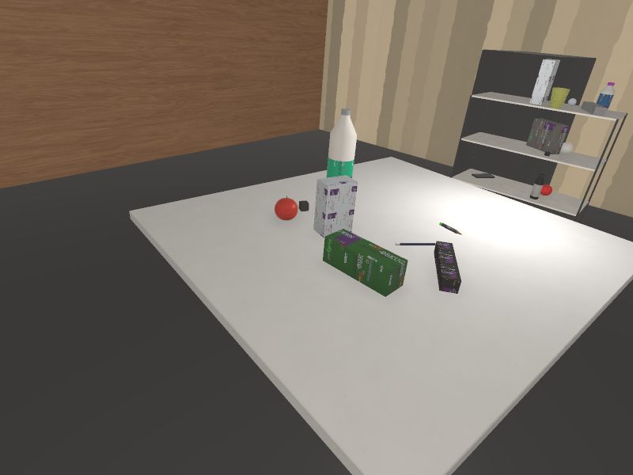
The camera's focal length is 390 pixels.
measured distance pixel x=123, y=394 to the box at pixel x=446, y=267 = 132.8 centimeters
the bottle at pixel x=342, y=146 camera range = 125.5 centimeters
pixel x=123, y=394 depth (from camera) = 153.1 centimeters
further back: pixel x=73, y=443 or pixel x=266, y=340 = Pixel x=73, y=443
